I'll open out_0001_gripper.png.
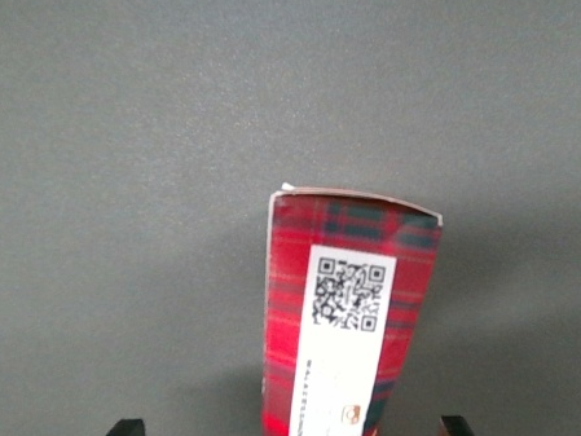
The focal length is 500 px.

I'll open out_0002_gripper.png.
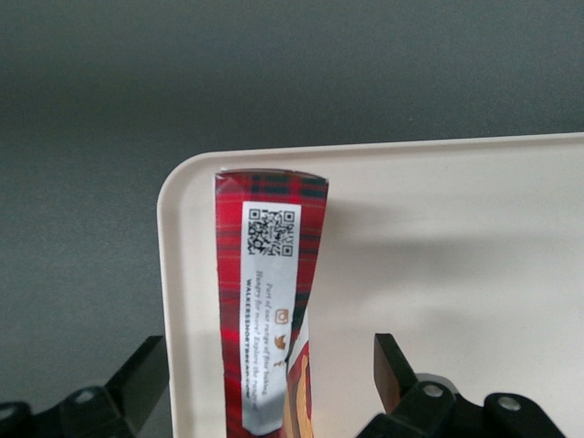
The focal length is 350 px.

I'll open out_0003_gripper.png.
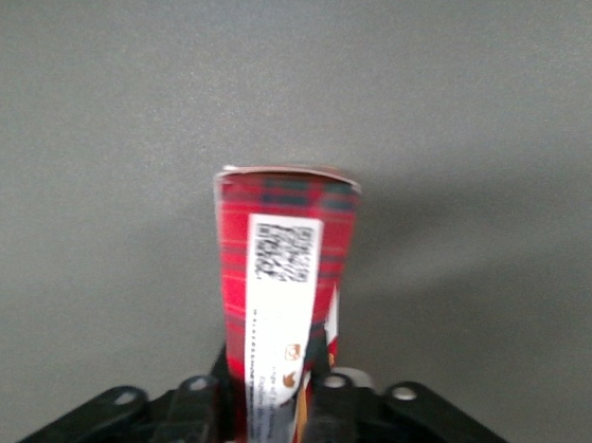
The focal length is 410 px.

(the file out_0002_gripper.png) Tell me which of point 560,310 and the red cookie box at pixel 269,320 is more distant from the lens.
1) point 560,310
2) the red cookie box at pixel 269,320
1

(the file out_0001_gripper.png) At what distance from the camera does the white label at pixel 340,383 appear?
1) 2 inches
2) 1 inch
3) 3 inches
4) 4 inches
4

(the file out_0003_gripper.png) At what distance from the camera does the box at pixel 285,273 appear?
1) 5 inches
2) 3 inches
1

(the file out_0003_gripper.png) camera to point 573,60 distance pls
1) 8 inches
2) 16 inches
1

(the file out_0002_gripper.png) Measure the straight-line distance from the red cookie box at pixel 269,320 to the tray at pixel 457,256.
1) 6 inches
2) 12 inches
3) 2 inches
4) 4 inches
1

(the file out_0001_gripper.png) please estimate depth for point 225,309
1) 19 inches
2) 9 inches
2

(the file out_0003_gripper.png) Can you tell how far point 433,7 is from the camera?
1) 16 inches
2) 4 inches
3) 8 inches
3

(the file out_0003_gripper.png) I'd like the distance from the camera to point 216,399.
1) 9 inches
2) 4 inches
2

